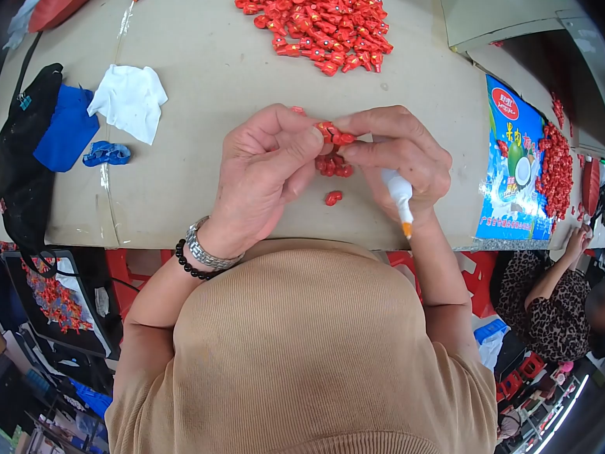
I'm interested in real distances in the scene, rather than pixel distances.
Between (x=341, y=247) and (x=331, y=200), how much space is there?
0.187 feet

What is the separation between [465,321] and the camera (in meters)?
0.255

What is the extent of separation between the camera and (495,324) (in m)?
1.445

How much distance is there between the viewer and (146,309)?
223mm

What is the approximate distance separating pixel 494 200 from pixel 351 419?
16.15 inches

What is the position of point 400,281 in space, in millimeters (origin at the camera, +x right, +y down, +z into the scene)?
(97, 53, 220)

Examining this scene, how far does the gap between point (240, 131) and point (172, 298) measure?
174 millimetres

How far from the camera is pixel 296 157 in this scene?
170 mm

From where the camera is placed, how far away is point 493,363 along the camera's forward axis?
1382mm

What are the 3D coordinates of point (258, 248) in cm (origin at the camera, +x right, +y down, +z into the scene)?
(-4.9, 2.4, 26.6)

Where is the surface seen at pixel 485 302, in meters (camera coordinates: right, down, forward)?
(0.819, 0.320, 0.794)

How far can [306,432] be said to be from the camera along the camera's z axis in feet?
0.365

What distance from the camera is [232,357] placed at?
158 millimetres

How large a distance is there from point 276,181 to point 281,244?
0.118 metres

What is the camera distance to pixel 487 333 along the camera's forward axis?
1.341 meters

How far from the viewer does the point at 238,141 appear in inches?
6.63
